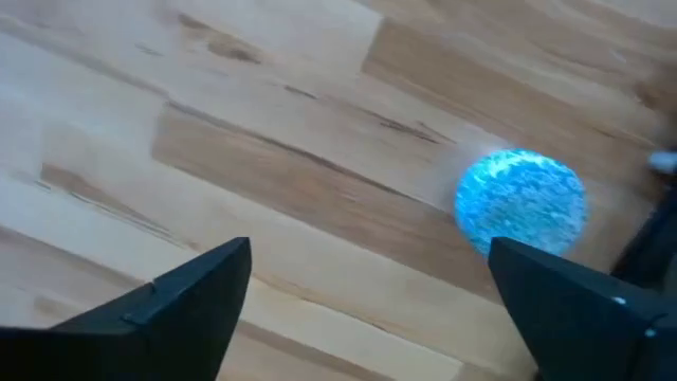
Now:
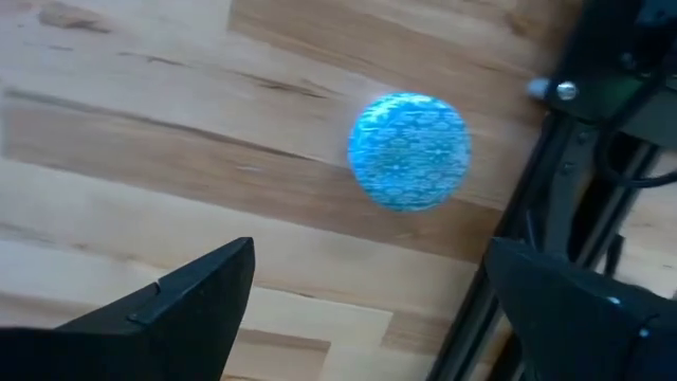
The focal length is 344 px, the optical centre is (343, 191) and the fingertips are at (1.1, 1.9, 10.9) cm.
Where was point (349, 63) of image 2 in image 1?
[468, 113]
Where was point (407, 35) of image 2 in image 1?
[532, 95]
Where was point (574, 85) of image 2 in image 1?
out of view
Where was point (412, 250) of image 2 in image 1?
[495, 303]
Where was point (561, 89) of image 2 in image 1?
out of view
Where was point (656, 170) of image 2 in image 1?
out of view
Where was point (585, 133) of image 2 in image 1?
out of view
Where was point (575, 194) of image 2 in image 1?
out of view
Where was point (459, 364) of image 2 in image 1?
out of view
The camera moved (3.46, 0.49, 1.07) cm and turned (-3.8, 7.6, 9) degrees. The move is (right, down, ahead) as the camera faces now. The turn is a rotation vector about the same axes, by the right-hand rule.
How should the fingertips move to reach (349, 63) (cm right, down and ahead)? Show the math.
Same point in image 1: (468, 113)
Lens distortion: small
With the camera's turn undone = (468, 113) rotated by (3.8, -7.6, -9) degrees = (405, 77)
Shift in x = 405 - 349 = 56 px
Pixels from centre = 405 - 343 = 62 px
Depth = (focal length * move right - pixels from centre * move ahead) / shift = (344 * 3.46 - 62 * 1.07) / 56 = (1190.24 - 66.34) / 56 = 1123.9 / 56 = 20.1 cm
Right of the camera = (x - centre x) * depth / focal length = (349 - 343) * 20.1 / 344 = 0.4 cm
Down from the camera = (y - centre y) * depth / focal length = (63 - 191) * 20.1 / 344 = -7.5 cm
From the fingertips = (right, down, depth) - fingertips = (0.4, -7.5, 20.1) - (1.1, 1.9, 10.9) = (-0.7, -9.4, 9.2) cm
Would closing now pinch that exact spot? no
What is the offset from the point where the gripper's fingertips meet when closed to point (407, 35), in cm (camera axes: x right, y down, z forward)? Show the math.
Same point in image 1: (532, 95)
Lens distortion: small
With the camera's turn undone = (532, 95) rotated by (3.8, -7.6, -9) degrees = (462, 52)
Shift in x = 462 - 407 = 55 px
Pixels from centre = 462 - 343 = 119 px
Depth = (focal length * move right - pixels from centre * move ahead) / shift = (344 * 3.46 - 119 * 1.07) / 55 = (1190.24 - 127.33) / 55 = 1062.91 / 55 = 19.3 cm
Right of the camera = (x - centre x) * depth / focal length = (407 - 343) * 19.3 / 344 = 3.6 cm
Down from the camera = (y - centre y) * depth / focal length = (35 - 191) * 19.3 / 344 = -8.8 cm
From the fingertips = (right, down, depth) - fingertips = (3.6, -8.8, 19.3) - (1.1, 1.9, 10.9) = (2.5, -10.7, 8.4) cm
Would closing now pinch that exact spot? no
